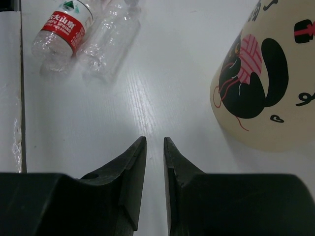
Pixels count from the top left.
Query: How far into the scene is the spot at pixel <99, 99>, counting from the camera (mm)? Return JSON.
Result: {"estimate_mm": 352}
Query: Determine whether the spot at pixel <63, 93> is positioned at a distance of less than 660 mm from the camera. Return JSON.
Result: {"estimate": true}
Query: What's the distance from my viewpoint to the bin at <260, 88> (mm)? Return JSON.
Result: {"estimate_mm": 234}
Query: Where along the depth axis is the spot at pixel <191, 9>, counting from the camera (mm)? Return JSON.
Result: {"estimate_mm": 452}
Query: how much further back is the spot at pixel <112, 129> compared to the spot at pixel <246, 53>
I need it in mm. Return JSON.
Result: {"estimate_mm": 91}
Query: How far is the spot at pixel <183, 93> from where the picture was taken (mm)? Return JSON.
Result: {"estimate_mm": 369}
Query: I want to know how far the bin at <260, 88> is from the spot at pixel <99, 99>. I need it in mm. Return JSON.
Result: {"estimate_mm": 263}
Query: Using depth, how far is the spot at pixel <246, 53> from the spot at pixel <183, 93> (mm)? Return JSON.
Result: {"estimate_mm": 147}
